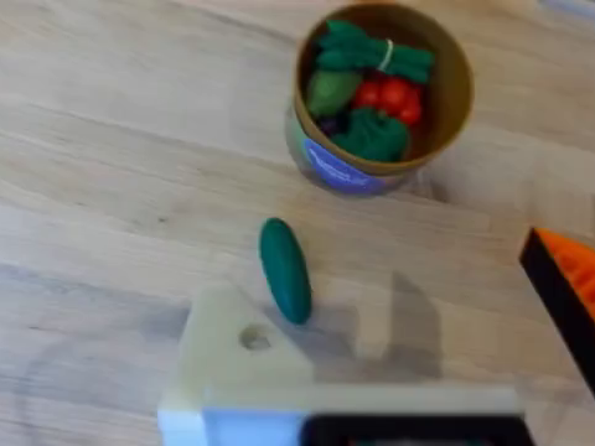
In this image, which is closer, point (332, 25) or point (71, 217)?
point (332, 25)

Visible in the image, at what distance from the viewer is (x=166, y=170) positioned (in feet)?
1.309

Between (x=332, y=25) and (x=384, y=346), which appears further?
(x=384, y=346)

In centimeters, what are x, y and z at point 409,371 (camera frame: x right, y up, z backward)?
(9.6, -12.6, -38.0)

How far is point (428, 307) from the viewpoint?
15.50 inches

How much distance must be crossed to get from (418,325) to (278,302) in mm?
126

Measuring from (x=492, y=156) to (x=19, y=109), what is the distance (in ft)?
1.425

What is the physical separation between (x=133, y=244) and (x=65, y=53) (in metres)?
0.190

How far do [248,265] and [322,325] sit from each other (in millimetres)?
81

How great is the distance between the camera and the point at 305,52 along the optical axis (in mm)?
338

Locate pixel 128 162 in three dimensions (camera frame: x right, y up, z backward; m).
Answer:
(-0.146, 0.052, -0.397)

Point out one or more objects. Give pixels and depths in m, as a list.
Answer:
- vegetable (285, 269): 0.358 m
- bucket (386, 92): 0.367 m

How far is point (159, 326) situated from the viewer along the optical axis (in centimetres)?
36.7

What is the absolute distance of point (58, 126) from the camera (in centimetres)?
39.9

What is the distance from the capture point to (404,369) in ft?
1.245

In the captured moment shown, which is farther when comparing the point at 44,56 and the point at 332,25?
the point at 44,56

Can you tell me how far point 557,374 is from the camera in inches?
15.44

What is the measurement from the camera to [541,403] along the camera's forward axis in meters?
0.386
